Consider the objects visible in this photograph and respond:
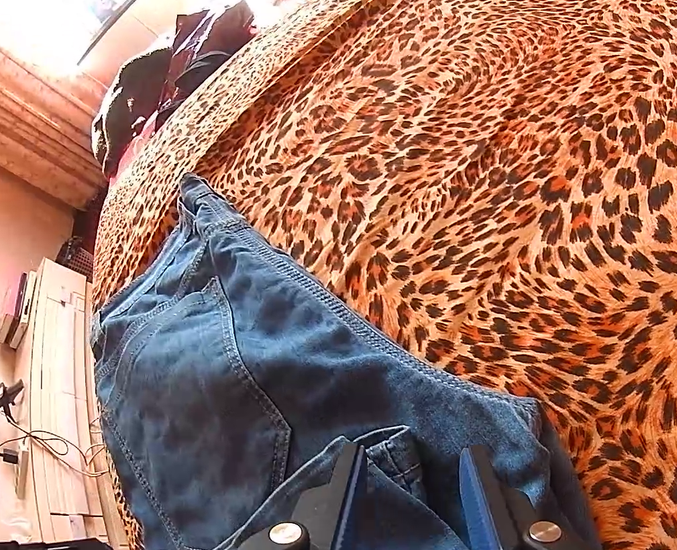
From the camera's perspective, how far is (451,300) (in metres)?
0.202

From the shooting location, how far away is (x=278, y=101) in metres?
0.387

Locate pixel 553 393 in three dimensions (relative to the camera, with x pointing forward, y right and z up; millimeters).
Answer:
(154, 92, -49)

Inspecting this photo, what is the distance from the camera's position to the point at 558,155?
0.203 m

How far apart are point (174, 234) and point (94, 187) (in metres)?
2.817

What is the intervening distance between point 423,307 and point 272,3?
1066 millimetres

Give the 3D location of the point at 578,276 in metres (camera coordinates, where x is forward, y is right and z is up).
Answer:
(0.169, 0.110, 0.003)

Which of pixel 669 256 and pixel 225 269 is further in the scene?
pixel 225 269

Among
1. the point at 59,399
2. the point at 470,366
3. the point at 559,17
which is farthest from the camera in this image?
the point at 59,399

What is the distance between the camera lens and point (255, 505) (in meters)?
0.182

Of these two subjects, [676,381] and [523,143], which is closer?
[676,381]

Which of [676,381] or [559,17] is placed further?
[559,17]

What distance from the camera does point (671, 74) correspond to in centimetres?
17.9

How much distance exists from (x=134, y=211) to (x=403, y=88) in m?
0.368

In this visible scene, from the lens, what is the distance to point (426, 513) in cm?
13.6

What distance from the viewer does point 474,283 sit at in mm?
199

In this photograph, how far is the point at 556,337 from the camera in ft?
0.535

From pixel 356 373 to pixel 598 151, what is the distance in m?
0.178

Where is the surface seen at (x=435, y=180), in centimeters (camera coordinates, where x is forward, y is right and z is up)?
(24.2, 5.7, 5.8)

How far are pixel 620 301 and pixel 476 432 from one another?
0.294 ft

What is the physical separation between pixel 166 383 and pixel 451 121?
24.6cm

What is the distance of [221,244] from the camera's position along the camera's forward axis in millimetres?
265

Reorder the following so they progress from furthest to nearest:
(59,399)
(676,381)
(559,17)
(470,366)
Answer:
(59,399) > (559,17) > (470,366) > (676,381)
